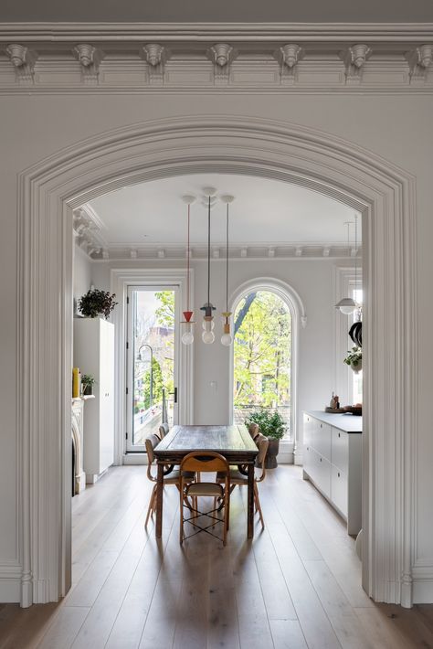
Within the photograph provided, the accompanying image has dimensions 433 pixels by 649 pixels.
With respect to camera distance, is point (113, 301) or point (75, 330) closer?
point (75, 330)

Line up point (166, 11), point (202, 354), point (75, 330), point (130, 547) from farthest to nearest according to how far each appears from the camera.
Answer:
point (202, 354)
point (75, 330)
point (130, 547)
point (166, 11)

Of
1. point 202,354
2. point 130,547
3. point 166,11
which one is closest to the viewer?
point 166,11

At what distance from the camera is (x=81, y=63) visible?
308 centimetres

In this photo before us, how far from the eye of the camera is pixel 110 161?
3207 millimetres

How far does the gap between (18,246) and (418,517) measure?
2848mm

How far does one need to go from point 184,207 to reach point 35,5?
3.20 m

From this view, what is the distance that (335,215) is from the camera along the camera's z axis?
618 cm

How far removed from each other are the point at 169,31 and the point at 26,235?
1.41 meters

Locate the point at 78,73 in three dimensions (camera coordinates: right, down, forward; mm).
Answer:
(-836, -1515, 3184)

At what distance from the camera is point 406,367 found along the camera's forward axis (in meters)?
3.08

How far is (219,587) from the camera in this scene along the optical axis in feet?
11.0

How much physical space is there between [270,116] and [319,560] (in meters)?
3.09

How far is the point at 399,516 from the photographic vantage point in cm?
306

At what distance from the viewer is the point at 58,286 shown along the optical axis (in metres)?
3.15

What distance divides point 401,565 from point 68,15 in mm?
3579

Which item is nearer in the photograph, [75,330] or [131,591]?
[131,591]

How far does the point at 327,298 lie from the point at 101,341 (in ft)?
11.0

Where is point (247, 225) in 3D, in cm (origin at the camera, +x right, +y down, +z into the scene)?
(39, -125, 664)

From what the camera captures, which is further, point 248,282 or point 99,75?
point 248,282

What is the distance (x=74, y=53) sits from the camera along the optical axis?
10.0 ft

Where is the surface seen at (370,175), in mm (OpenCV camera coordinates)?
(932, -904, 3189)

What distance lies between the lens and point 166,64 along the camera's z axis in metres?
3.16
